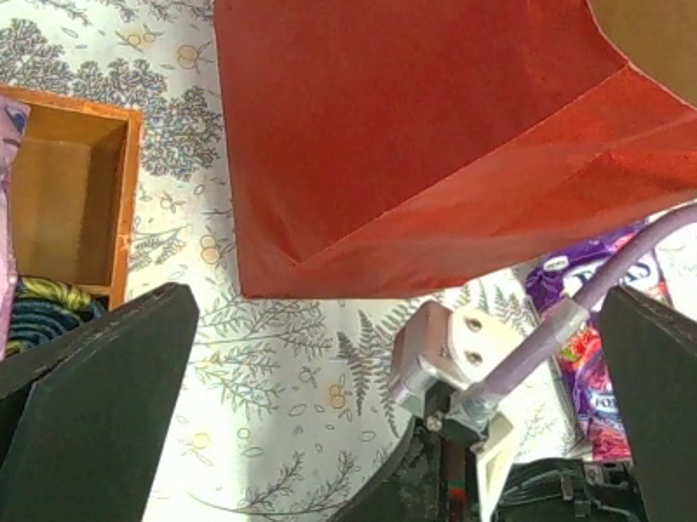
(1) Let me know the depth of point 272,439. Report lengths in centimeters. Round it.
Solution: 37 centimeters
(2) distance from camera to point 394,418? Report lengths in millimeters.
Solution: 407 millimeters
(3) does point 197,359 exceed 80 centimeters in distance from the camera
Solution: no
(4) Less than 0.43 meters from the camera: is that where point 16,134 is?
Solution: yes
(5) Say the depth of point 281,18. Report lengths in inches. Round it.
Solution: 11 inches
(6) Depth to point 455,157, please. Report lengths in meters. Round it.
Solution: 0.21 meters
